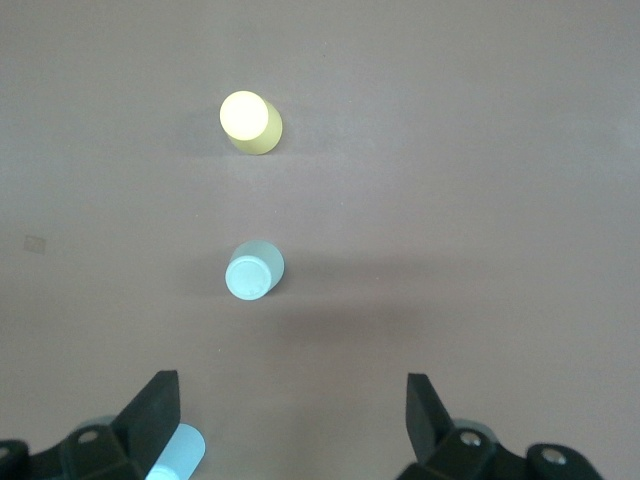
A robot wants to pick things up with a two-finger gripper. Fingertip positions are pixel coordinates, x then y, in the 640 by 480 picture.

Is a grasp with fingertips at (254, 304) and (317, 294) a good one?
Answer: No

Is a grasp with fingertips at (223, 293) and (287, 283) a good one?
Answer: Yes

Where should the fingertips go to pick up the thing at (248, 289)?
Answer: [[230, 250], [278, 288]]

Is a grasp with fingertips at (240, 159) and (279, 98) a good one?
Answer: Yes

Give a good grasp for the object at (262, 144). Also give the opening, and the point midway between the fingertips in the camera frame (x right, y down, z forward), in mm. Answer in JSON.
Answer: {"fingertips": [[227, 148], [272, 98]], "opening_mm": 83, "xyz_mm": [-89, -145, 476]}

